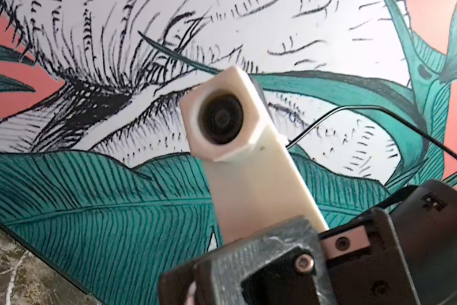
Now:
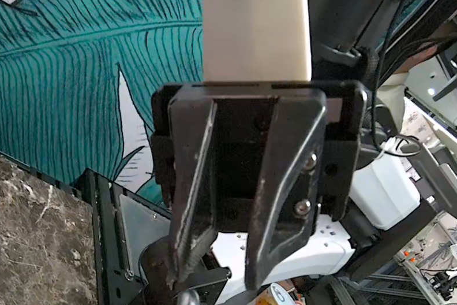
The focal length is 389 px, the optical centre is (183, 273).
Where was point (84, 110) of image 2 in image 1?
[172, 262]
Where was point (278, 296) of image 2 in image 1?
out of view
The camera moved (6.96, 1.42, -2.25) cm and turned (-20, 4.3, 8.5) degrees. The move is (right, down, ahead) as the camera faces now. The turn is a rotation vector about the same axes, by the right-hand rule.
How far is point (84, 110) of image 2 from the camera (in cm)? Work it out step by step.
In image 1: (172, 262)
Lens distortion: small, but non-square pixels can throw off triangulation
Estimated depth: about 59.0 cm
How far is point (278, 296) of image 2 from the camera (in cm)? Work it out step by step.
In image 1: out of view, so can't triangulate
Estimated depth: about 70.7 cm
